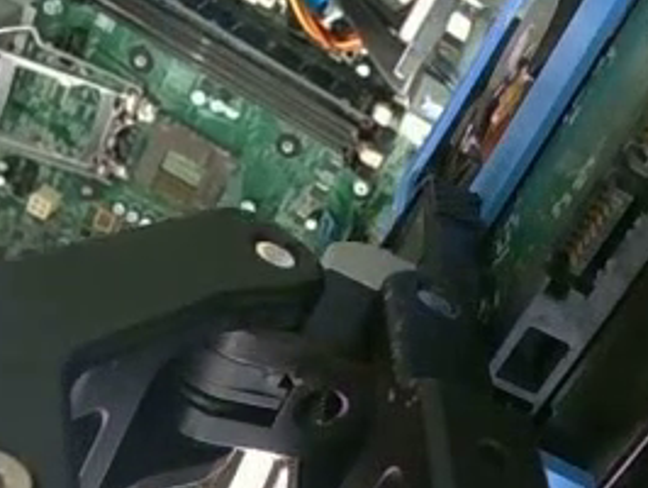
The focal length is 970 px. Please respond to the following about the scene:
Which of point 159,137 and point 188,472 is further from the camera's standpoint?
point 159,137

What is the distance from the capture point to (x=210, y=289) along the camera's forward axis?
107mm

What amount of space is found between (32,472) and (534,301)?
7.0 centimetres

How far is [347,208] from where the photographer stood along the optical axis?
1.539 ft

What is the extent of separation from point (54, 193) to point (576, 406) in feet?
1.332

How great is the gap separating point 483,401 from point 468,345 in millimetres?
17

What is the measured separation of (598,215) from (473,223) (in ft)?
0.125

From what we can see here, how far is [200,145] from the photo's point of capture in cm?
47.3

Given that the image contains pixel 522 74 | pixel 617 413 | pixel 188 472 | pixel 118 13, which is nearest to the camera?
pixel 188 472

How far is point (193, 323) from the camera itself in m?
0.104

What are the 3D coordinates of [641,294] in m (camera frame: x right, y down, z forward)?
(0.041, 0.006, 0.120)

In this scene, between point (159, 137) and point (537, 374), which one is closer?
point (537, 374)

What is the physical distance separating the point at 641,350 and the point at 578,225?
0.063ft

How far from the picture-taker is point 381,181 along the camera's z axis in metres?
0.460

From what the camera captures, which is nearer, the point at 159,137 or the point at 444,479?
the point at 444,479

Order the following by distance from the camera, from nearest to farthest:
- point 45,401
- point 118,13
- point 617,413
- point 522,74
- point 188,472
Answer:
point 45,401 → point 188,472 → point 617,413 → point 522,74 → point 118,13

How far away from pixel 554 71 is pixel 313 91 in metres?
0.282

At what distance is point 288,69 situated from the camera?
0.421 meters

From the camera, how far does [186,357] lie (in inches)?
4.26

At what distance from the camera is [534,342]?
0.127 m

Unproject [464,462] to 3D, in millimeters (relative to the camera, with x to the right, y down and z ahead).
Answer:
(13, 20, 87)

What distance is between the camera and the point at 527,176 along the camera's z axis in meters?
0.150

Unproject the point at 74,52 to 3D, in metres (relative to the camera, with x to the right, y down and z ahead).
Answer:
(-0.110, -0.084, 0.461)
